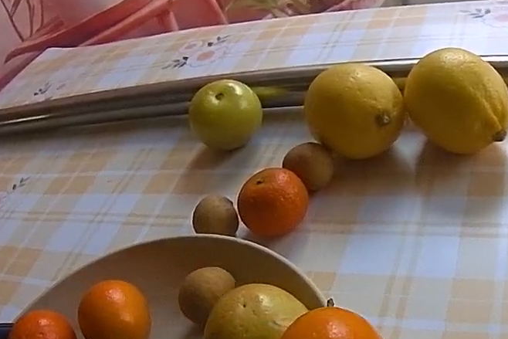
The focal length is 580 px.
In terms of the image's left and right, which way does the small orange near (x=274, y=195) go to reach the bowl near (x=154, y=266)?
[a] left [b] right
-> [a] left
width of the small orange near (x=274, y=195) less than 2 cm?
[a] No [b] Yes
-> [a] No
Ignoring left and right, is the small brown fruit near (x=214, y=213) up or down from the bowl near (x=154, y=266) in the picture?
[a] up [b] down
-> [a] up
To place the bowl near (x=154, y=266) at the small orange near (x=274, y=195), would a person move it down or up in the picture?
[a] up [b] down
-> [a] up
